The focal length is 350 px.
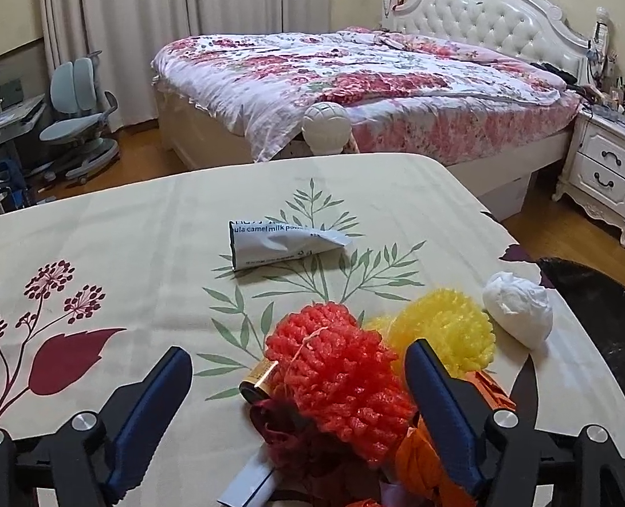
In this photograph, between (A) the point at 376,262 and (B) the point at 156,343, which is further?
(A) the point at 376,262

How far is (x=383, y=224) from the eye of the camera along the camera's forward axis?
318mm

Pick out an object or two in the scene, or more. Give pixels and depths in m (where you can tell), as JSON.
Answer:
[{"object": "grey-blue strip", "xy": [250, 490], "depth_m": 0.135}, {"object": "desk chair", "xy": [66, 131], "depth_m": 1.699}, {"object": "dark red wrapper", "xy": [293, 435], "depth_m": 0.139}, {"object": "yellow foam net", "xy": [447, 327]}, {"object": "grey milk-powder pouch", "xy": [287, 246], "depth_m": 0.262}, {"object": "crumpled white wad", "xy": [519, 309], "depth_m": 0.195}]

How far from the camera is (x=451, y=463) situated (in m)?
0.069

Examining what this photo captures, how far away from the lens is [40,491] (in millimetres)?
118

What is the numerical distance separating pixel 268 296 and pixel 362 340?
11.8 centimetres

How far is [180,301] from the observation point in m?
0.241

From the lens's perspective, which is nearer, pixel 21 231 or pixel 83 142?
pixel 21 231

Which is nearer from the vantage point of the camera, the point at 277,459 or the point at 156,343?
the point at 277,459

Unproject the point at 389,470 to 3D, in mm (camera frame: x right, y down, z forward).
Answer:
(34, 92, 128)

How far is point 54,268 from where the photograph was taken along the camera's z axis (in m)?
0.271

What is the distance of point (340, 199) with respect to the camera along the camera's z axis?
1.147 ft

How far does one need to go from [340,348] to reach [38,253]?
0.340m

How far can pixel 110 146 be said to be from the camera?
2062 millimetres

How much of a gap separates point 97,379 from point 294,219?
8.48 inches

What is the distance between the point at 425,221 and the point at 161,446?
28.7cm

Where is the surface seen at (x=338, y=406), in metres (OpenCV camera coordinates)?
(0.010, 0.058, 0.125)

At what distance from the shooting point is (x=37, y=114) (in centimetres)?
157.2
